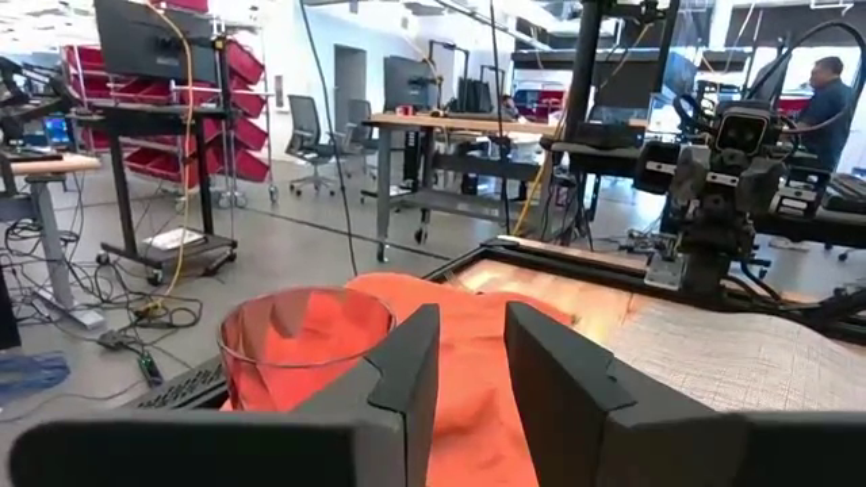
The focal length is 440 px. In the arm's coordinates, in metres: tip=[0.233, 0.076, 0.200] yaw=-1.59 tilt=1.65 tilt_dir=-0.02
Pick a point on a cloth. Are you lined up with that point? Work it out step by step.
Cloth: at (479, 453)
Where the gripper would land if lowered vertically: below the picture
Error right in the picture: about 0.034 m
Error up in the picture: about 0.202 m
Picture right, in the arm's axes = (cos(yaw), sin(yaw)) = (cos(-1.59), sin(-1.59)) = (-0.019, -1.000)
Picture up, in the arm's axes = (-sin(yaw), cos(yaw)) = (1.000, -0.019)
Move = error right * picture right + error up * picture up = 0.034 * (-0.019, -1.000) + 0.202 * (1.000, -0.019) = (0.201, -0.038) m
Target = tip + move = (0.233, 0.076) + (0.201, -0.038) = (0.434, 0.038) m
Distance to move = sqrt(0.201^2 + (-0.038)^2) = 0.205 m
Lined up (within 0.02 m)? 0.205 >= 0.02, so no
